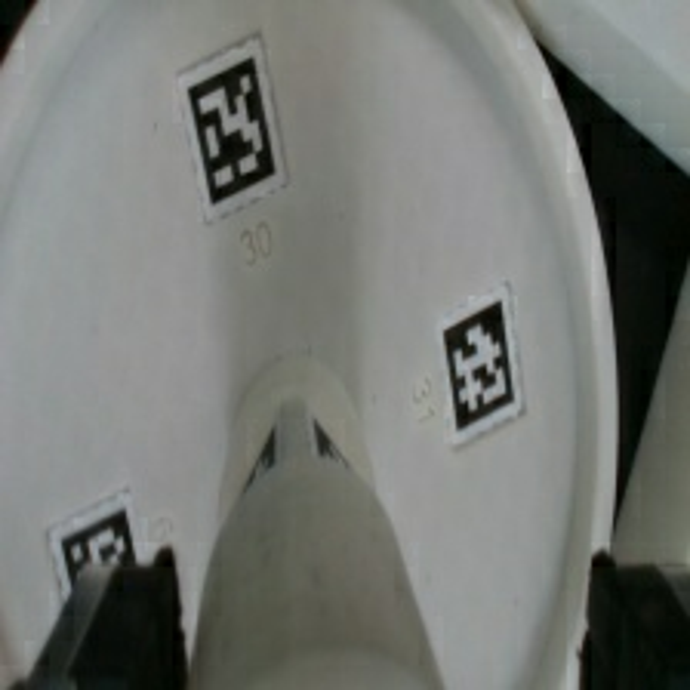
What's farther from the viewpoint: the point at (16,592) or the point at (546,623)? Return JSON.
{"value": "point at (546,623)"}
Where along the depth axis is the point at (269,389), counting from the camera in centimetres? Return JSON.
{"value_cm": 14.6}
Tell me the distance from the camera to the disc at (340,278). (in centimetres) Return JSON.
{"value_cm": 15.2}
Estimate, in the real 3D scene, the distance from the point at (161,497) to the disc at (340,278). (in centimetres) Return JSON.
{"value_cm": 6.7}
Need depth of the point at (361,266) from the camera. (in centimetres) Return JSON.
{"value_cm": 15.3}
